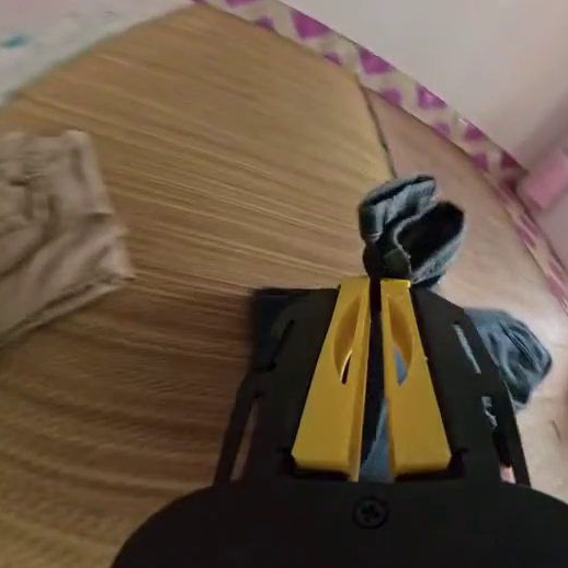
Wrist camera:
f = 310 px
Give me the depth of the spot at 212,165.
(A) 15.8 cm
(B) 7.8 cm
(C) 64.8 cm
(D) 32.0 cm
C
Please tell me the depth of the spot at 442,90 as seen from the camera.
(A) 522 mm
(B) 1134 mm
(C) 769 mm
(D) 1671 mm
D
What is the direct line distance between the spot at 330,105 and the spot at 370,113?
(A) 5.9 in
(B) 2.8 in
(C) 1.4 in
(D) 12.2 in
D
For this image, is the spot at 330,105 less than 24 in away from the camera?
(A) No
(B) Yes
A
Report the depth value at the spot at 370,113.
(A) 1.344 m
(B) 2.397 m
A
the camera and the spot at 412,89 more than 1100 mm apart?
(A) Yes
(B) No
A
